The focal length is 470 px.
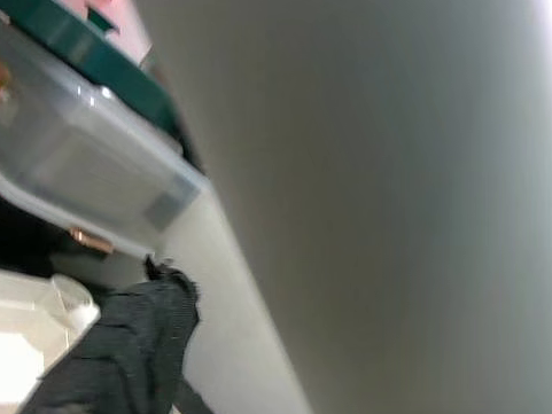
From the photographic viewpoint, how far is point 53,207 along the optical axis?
1.779ft

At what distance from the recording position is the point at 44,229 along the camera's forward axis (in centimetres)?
54.5

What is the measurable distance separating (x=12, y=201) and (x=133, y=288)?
47.8cm

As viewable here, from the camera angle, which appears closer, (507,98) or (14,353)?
(507,98)

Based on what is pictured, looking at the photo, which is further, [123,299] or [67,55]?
[67,55]

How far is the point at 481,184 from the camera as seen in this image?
5.0 cm

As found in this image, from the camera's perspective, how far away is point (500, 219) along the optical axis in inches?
2.02

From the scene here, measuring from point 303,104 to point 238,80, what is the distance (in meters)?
0.011

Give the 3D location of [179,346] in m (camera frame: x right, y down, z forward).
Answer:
(-0.020, 0.029, 0.098)

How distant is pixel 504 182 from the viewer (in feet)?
0.164

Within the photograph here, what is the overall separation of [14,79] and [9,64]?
2.1 cm

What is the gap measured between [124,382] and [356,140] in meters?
0.050

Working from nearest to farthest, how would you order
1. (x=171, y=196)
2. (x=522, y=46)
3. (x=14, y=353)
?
(x=522, y=46) < (x=14, y=353) < (x=171, y=196)

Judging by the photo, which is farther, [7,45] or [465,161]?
[7,45]

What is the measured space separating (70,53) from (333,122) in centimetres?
57.5

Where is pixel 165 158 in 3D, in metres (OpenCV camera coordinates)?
(-0.143, -0.062, 0.623)

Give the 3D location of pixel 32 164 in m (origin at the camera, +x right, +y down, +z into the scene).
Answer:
(-0.261, -0.045, 0.520)

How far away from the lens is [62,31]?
0.543 m

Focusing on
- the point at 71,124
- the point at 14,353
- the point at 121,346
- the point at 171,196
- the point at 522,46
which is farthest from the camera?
the point at 171,196

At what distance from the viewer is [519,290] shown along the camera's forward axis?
0.180 feet

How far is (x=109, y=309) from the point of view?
0.083 metres

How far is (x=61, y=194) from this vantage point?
0.556 m

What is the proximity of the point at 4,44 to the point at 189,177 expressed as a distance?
0.860 ft
